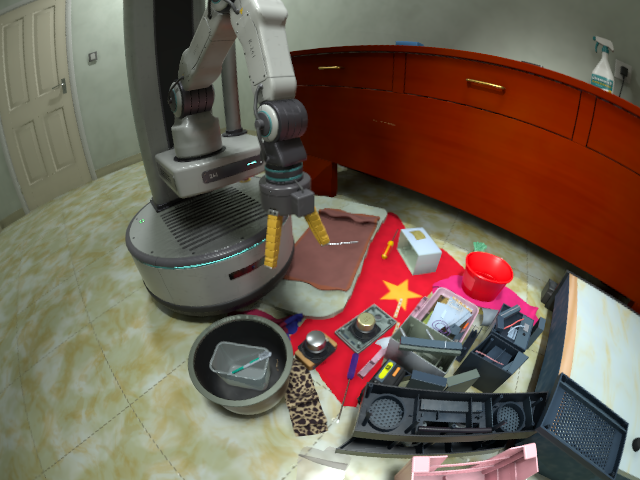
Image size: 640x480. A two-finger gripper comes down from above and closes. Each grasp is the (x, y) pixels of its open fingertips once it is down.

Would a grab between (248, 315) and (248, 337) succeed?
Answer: Yes

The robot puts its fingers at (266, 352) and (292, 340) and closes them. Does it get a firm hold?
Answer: Yes

